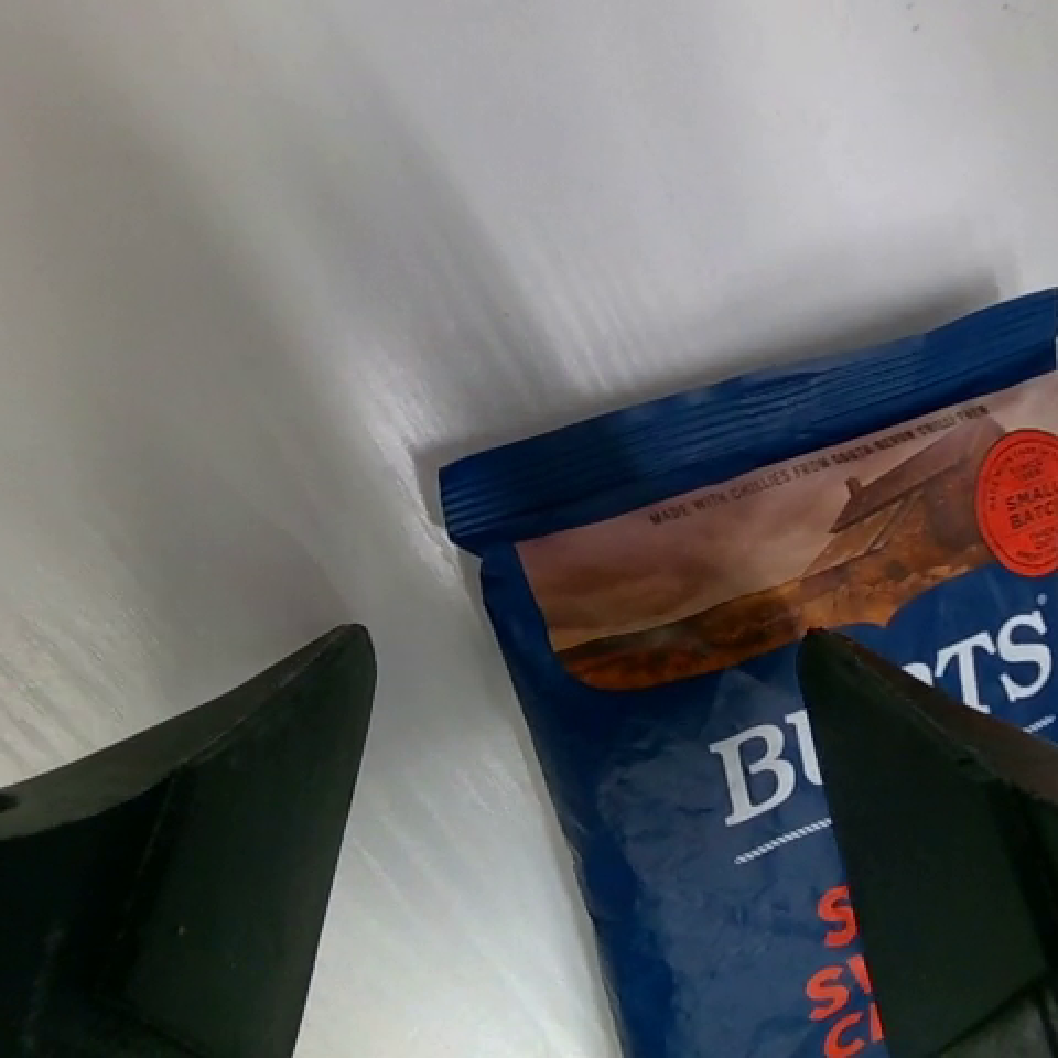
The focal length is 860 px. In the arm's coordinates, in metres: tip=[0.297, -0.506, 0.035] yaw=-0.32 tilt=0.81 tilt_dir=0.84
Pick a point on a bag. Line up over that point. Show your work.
Bag: pixel (666, 541)
Spot straight below the gripper: (589, 646)
Error right in the image ≈ 0.014 m
Error up in the image ≈ 0.017 m
Image right, in the arm's axes = (cos(yaw), sin(yaw)) = (cos(-0.32), sin(-0.32)) = (0.949, -0.315)
Image up, in the arm's axes = (-sin(yaw), cos(yaw)) = (0.315, 0.949)
Move = error right × image right + error up × image up = 0.014 × (0.949, -0.315) + 0.017 × (0.315, 0.949) = (0.019, 0.012) m
New position = tip + move = (0.297, -0.506) + (0.019, 0.012) = (0.316, -0.494) m
Distance to move = √(0.019² + 0.012²) = 0.022 m
Lined up before moving (within 0.02 m)? 0.022 ≥ 0.02, so no
